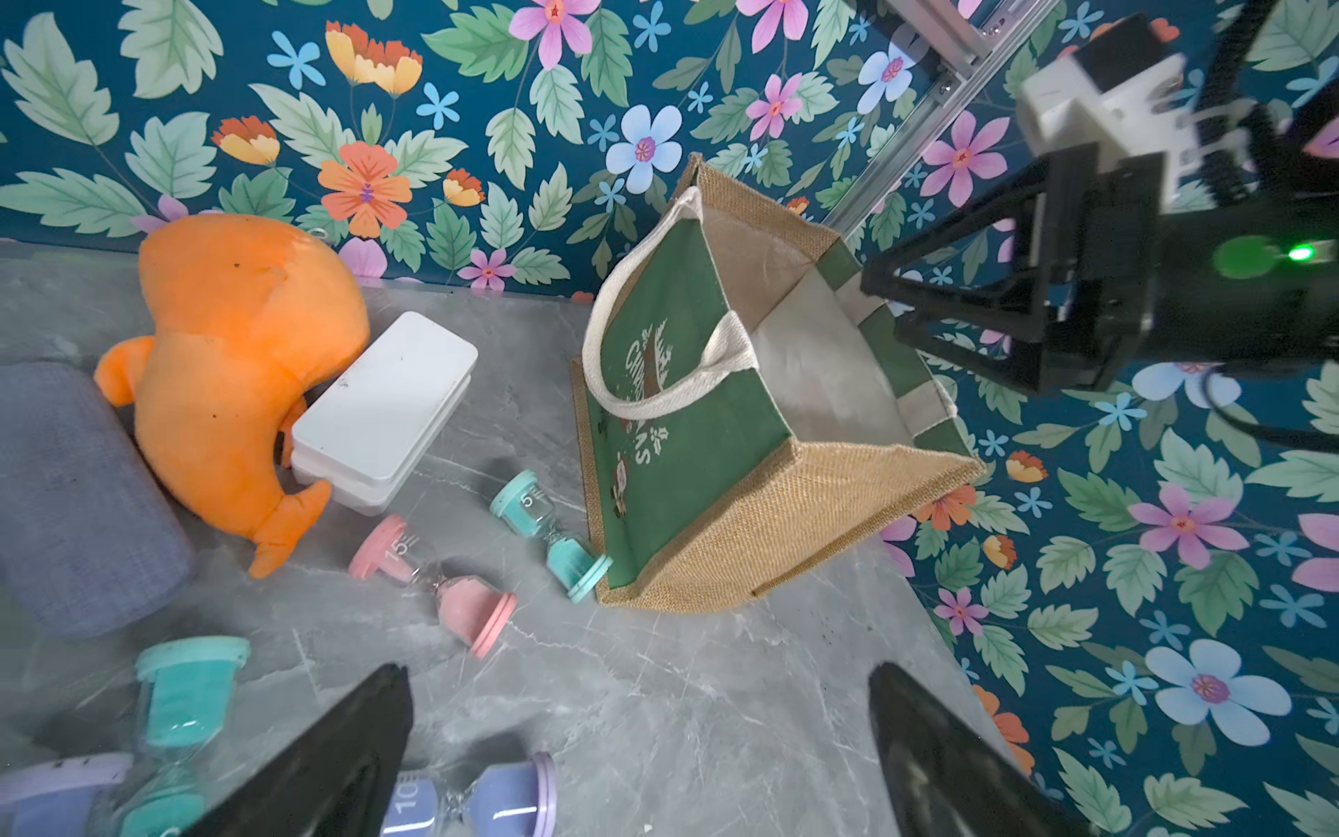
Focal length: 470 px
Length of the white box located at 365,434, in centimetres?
Probably 13.8 cm.
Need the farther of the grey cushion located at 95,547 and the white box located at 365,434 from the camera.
I think the white box.
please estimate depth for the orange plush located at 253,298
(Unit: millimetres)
It's 289 mm away.
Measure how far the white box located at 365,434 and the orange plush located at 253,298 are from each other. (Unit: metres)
~0.099 m
